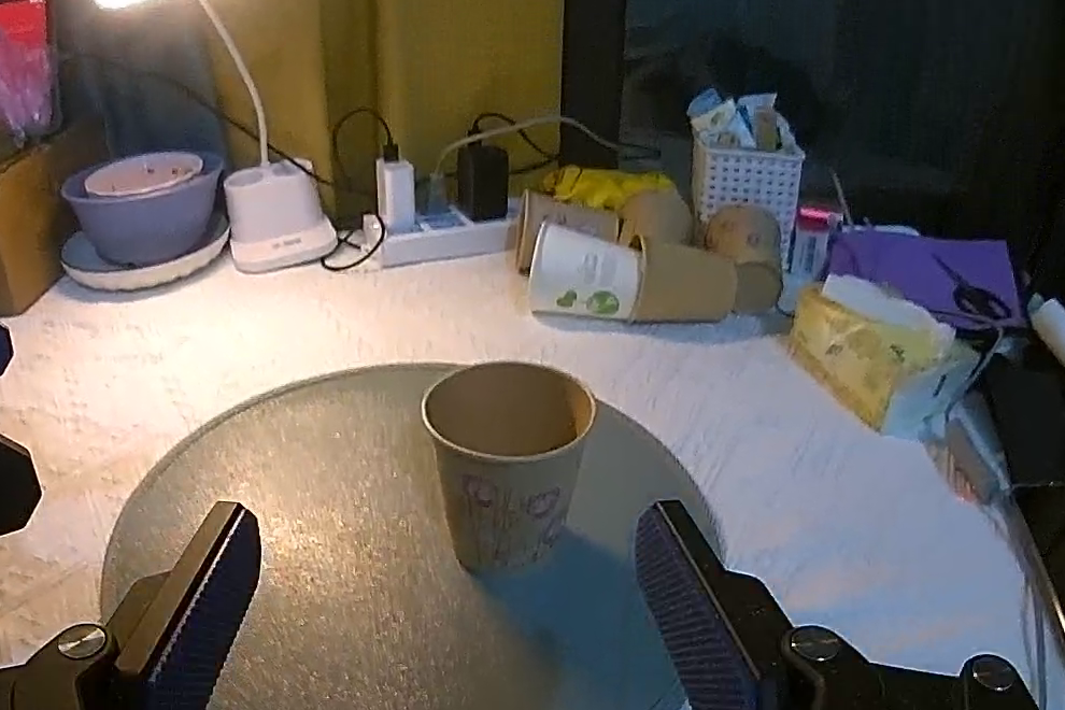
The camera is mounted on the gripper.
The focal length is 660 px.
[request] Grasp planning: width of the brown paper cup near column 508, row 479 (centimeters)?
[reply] Roughly 6.1 centimeters
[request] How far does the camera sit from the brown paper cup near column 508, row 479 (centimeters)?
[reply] Roughly 25.4 centimeters
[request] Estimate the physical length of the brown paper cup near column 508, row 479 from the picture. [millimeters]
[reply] Roughly 90 millimeters
